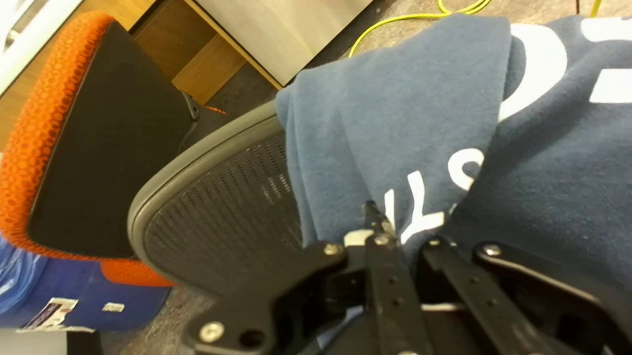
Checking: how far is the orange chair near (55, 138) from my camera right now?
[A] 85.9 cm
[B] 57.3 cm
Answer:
B
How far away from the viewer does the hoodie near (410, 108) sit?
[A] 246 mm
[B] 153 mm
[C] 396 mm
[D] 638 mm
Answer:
B
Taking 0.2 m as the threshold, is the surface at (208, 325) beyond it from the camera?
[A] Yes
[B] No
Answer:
B
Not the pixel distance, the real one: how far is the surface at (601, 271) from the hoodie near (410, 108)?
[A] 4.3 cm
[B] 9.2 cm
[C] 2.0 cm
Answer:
B
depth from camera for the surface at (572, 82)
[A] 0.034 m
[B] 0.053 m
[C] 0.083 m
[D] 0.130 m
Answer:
D
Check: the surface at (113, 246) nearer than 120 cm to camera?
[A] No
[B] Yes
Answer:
B
